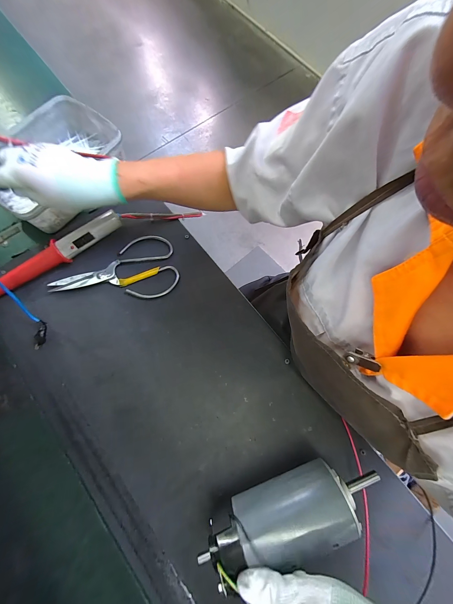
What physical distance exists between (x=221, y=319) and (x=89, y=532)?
0.331 meters

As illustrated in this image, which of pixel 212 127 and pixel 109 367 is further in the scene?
pixel 212 127

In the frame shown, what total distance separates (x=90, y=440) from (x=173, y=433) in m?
0.115

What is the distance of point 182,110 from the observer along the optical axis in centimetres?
158.5

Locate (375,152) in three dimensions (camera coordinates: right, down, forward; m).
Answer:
(0.104, -0.104, 0.169)

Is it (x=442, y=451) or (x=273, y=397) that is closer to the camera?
(x=442, y=451)

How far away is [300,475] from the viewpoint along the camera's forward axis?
1.020 feet

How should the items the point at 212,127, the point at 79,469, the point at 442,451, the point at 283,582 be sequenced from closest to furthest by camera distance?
the point at 442,451 → the point at 283,582 → the point at 79,469 → the point at 212,127

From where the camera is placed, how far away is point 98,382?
36.5 centimetres

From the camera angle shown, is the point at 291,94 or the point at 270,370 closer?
the point at 270,370

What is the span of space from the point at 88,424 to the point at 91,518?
0.378ft

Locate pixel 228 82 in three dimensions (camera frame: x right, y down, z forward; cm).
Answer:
(1.6, -149.4, 165.0)

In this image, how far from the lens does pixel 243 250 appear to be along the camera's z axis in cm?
127.3

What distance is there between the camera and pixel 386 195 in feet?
0.574

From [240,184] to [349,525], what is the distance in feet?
1.415

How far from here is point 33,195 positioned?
31.7cm

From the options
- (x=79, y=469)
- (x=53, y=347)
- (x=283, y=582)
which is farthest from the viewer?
(x=53, y=347)

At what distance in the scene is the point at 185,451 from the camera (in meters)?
0.346

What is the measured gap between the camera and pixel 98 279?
40.2 cm

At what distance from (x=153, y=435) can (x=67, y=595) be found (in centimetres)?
20.0

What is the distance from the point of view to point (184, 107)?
1595 millimetres

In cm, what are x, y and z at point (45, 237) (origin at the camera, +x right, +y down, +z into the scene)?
(-32.3, -11.6, 43.3)

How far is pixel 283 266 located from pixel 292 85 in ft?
4.309
